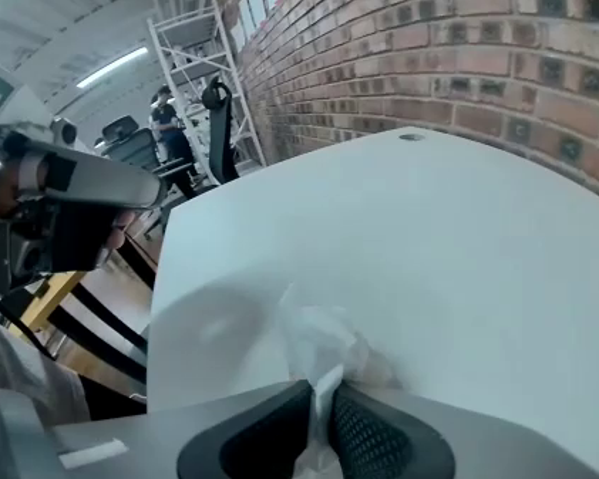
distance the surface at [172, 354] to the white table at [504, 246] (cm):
28.9
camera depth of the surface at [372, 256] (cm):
16.9
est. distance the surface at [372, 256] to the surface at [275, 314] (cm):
9.1
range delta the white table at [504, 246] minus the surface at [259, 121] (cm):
-179.4
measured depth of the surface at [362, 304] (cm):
13.5
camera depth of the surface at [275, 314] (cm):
14.6
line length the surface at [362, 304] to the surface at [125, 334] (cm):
143.0
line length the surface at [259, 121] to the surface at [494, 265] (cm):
219.6
